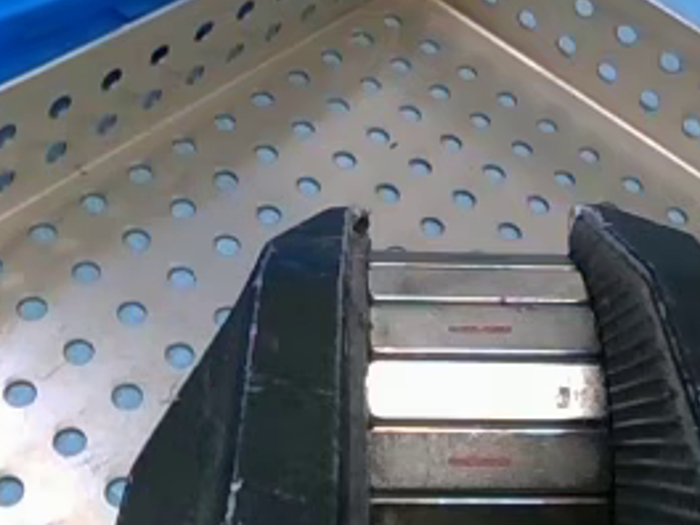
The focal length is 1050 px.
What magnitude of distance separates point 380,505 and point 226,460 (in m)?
0.019

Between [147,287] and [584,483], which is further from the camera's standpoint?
[147,287]

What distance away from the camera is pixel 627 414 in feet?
0.249

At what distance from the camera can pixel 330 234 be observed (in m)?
0.085

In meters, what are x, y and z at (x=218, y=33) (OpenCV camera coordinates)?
(-0.032, -0.056, 0.253)

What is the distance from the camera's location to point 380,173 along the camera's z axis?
0.882ft

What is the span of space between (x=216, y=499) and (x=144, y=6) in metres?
0.210

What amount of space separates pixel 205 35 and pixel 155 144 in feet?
0.096

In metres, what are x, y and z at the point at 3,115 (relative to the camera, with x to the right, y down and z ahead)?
(-0.070, -0.030, 0.210)

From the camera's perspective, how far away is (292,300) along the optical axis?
0.248ft

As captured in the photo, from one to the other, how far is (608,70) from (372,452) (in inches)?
9.67

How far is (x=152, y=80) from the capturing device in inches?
9.62

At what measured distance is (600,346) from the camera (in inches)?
3.31

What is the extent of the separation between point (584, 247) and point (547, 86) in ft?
0.746

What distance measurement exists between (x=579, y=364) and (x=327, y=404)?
2.5 cm

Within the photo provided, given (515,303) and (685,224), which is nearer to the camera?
(515,303)

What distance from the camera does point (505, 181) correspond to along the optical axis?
0.918 ft

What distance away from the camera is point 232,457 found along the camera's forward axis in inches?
2.57

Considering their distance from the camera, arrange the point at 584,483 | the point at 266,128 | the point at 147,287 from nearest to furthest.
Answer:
the point at 584,483
the point at 147,287
the point at 266,128

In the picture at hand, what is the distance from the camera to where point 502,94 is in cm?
30.2

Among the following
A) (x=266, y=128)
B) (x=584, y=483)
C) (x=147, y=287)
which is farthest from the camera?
(x=266, y=128)

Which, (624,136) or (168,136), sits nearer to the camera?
(168,136)

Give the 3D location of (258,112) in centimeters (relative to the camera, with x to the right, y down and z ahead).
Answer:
(-2.3, -3.9, 27.0)
